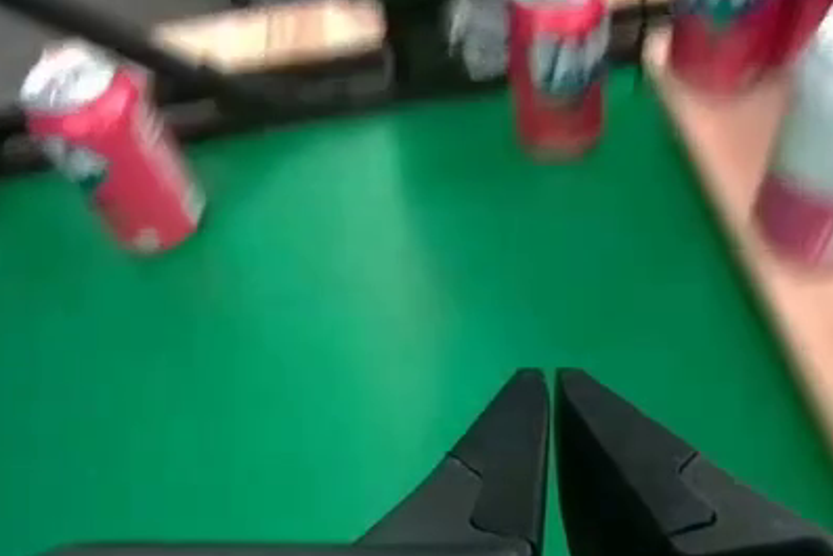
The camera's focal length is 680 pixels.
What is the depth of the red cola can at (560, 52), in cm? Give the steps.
Real size ≈ 6.1 cm
Edge pixels: (508, 54), (604, 52)
Apparent size = sqrt((604 - 508)^2 + (54 - 52)^2) = 96 px
Depth = focal length * real size / apparent size = 680 * 6.1 / 96 = 43.2 cm
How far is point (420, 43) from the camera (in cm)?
52.4
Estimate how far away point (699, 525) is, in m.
0.061
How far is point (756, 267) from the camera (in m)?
0.365
